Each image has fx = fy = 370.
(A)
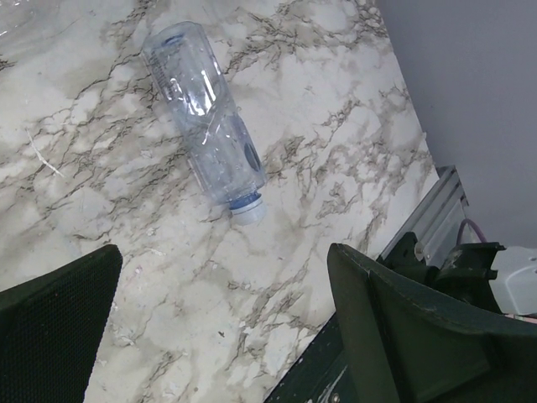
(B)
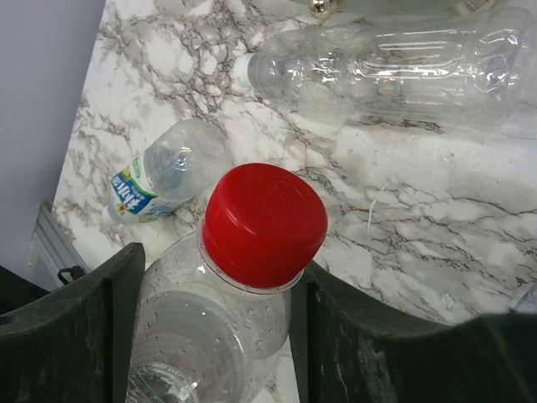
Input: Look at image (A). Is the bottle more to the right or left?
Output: left
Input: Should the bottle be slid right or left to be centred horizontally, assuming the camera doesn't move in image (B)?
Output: right
